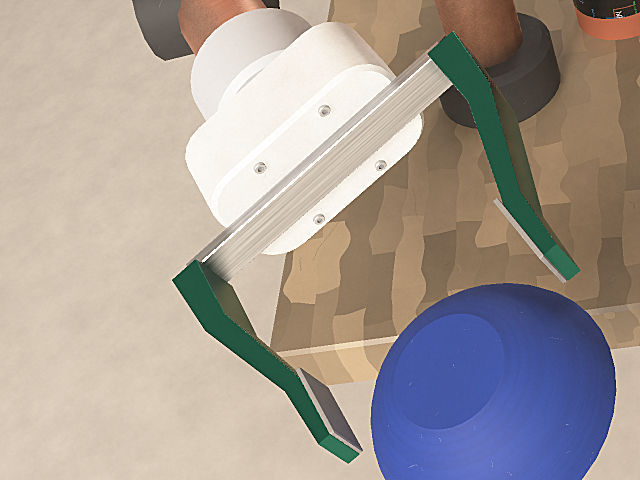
Would you say the bowl near (494, 389) or the spot at (257, 363) is farther from the camera?

the spot at (257, 363)

is the spot at (371, 449) further away than 7ft from cam

no

Which is farther from the spot the photo was taken from, the spot at (83, 455) or the spot at (28, 41)?

the spot at (28, 41)

